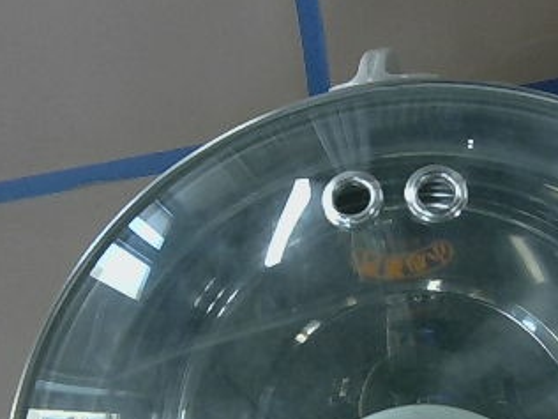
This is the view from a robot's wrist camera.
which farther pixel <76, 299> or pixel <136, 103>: Pixel <136, 103>.
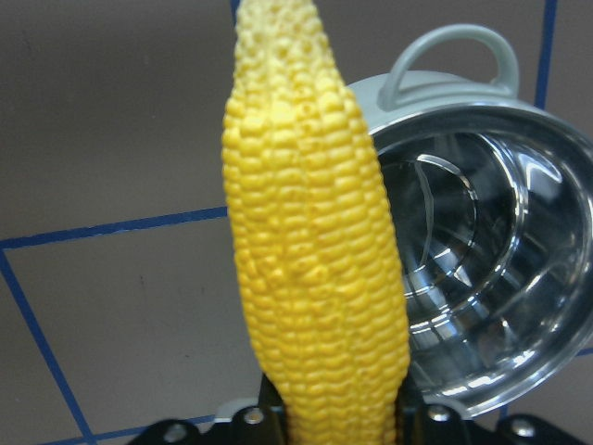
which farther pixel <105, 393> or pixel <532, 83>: Pixel <105, 393>.
